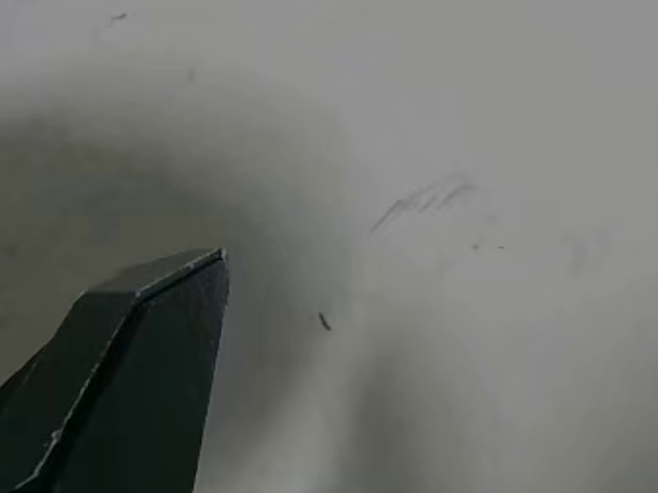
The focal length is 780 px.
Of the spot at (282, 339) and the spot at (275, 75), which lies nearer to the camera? spot at (282, 339)
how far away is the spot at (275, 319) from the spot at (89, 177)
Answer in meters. 0.05
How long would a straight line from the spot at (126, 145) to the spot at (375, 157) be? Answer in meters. 0.06
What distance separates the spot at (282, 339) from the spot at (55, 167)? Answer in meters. 0.07
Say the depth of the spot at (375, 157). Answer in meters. 0.19
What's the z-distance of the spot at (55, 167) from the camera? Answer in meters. 0.18
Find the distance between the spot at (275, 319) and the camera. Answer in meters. 0.17
